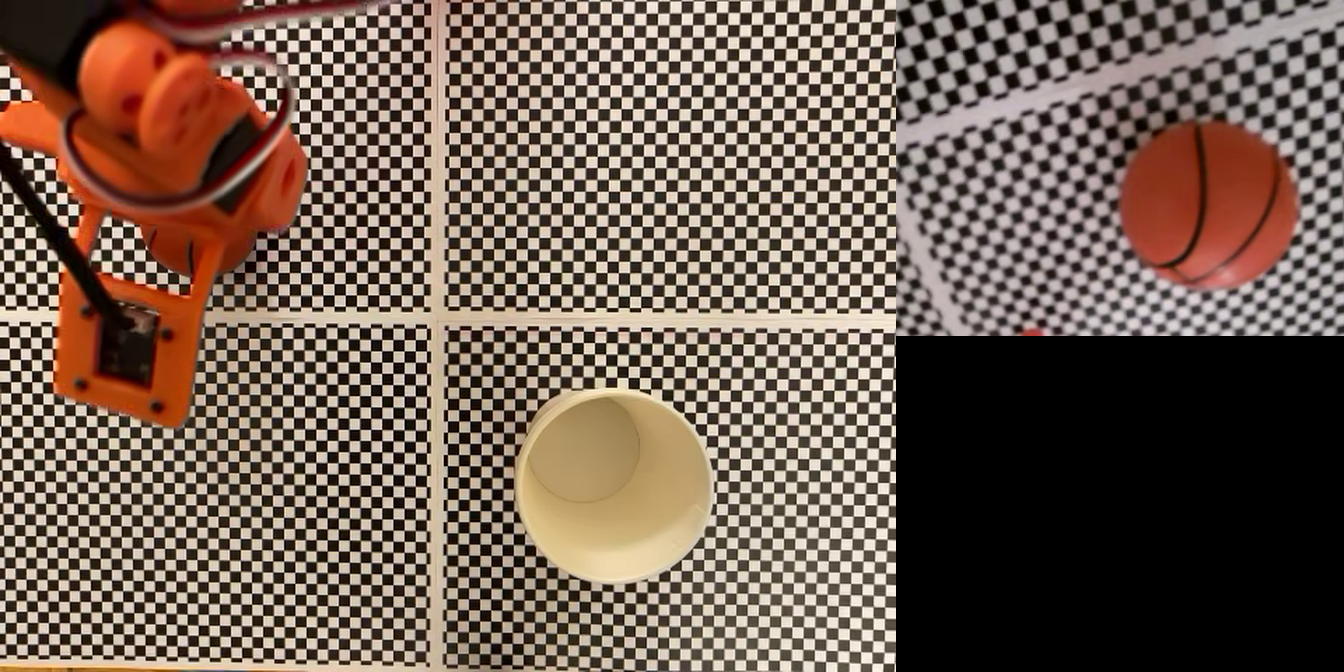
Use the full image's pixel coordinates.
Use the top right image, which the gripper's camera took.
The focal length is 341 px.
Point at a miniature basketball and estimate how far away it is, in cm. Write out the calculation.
Position in the image: (1207, 205)
Opposite edges: (1209, 122), (1209, 288)
Size in the image = 288 − 122 = 166 px
Physical size ≈ 5.3 cm
Distance = focal length × physical size ÷ size in the image = 341 × 5.3 ÷ 166 = 10.9 cm
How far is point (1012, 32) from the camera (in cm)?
13.0
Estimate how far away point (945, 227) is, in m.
0.160
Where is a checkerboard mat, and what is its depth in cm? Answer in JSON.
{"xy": [1021, 43], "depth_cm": 13.2}
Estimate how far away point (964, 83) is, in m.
0.137
